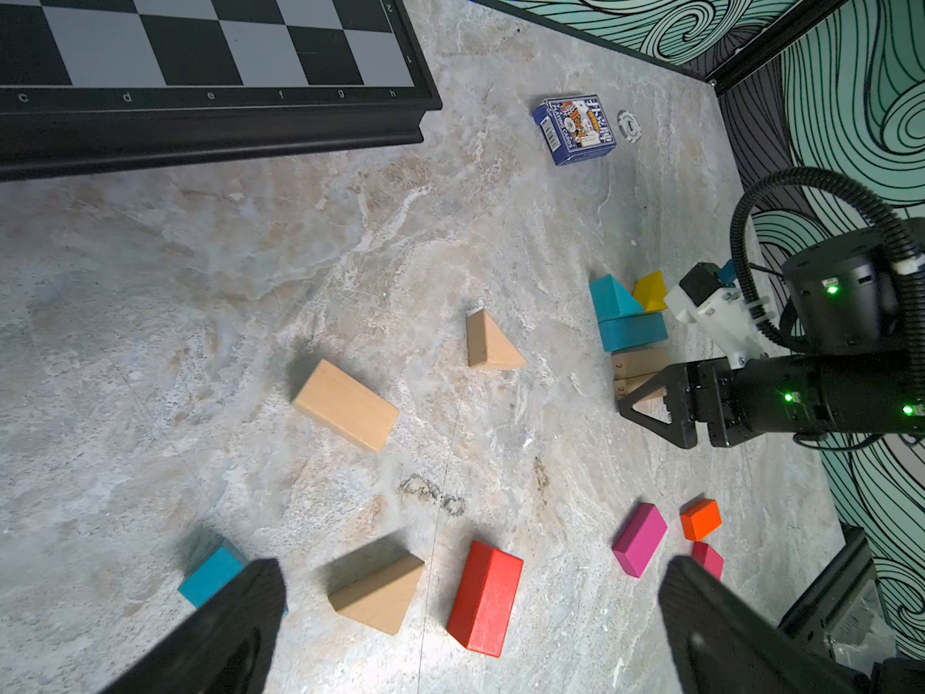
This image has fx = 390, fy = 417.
Left or right of the claw is the teal wedge at pixel (611,294)? Tell me briefly.
Right, that's it.
If we only count the gripper's forward direction, how far is the teal wedge at pixel (611,294) from the fingertips? Tell me briefly.
Looks like 0.31 m.
Work out how far the yellow wedge at pixel (650,291) is from the camera's viewpoint. Tell me briefly.
Its depth is about 0.41 m.
Is the gripper to the left of the yellow wedge at pixel (650,291) in the image? (Y/N)
Y
